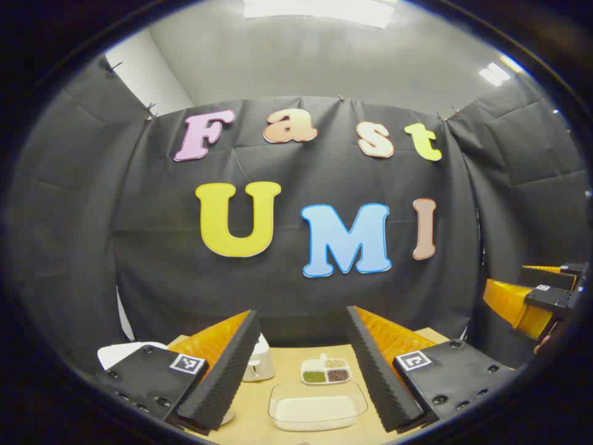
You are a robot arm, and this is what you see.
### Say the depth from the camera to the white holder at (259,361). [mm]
Around 435 mm.

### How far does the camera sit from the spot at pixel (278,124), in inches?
Around 32.7 in.

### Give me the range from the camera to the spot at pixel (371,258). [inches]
Around 30.1 in.

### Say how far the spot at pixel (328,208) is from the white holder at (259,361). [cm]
Around 67.8 cm.

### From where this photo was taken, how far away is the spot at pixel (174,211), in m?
Around 0.748 m.

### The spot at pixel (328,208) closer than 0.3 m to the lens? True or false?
False.

